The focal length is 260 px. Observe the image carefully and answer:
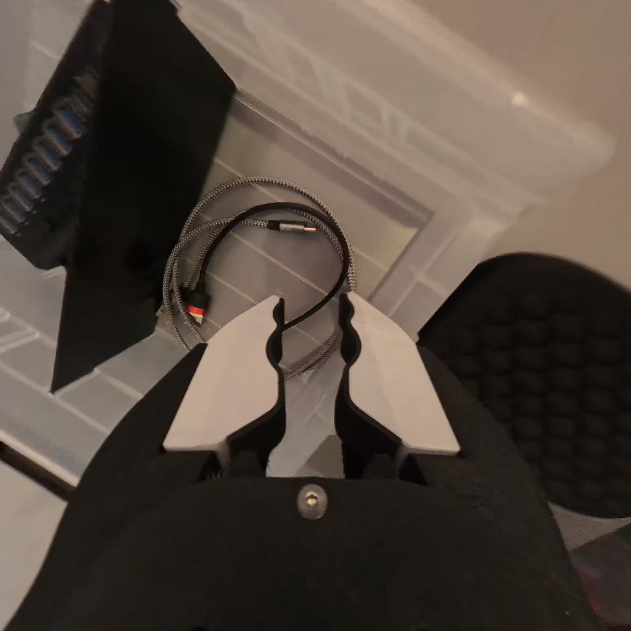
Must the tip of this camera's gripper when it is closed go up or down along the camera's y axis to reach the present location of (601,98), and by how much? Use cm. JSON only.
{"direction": "up", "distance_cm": 8.9}

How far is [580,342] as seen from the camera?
13.8 cm

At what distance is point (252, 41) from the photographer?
0.289 ft

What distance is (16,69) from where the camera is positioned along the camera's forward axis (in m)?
0.169

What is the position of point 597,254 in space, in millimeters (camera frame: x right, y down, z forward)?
(147, -32, 138)

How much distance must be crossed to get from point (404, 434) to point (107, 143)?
145 millimetres

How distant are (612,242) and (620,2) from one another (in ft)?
0.322

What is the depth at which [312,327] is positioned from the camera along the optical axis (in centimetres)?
18.6

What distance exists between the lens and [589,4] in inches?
4.33

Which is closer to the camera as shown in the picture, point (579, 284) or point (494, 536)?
point (494, 536)

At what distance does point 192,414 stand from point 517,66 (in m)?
0.194

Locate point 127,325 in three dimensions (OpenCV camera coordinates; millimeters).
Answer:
(-127, 7, 179)

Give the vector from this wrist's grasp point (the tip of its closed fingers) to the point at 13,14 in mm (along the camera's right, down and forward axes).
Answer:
(-179, -171, 14)

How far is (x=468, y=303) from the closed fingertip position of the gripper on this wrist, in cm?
8.5

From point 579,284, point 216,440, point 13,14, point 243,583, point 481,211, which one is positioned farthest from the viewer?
point 13,14

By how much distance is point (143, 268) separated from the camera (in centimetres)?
16.2

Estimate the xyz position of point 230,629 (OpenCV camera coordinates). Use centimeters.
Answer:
(-1.2, 4.3, 3.6)

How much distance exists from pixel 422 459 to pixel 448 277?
0.077m

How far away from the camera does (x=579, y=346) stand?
139mm

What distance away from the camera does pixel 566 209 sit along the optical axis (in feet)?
0.442

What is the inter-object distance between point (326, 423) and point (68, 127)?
0.210m

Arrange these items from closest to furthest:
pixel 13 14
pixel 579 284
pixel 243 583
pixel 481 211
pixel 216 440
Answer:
pixel 243 583 → pixel 216 440 → pixel 481 211 → pixel 579 284 → pixel 13 14

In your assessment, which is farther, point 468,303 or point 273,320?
point 468,303

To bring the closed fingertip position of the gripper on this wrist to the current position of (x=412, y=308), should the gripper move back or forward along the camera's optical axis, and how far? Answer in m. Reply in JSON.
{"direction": "back", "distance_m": 0.024}

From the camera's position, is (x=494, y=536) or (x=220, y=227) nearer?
(x=494, y=536)

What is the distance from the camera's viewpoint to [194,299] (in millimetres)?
187

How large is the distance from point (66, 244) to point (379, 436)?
22.7cm
